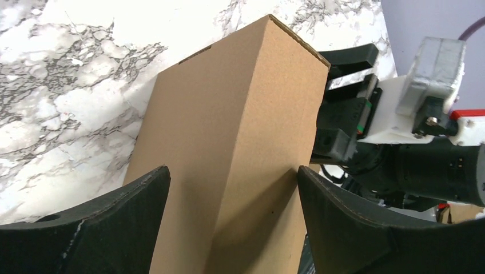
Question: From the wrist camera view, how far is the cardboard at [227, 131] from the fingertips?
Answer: 3 cm

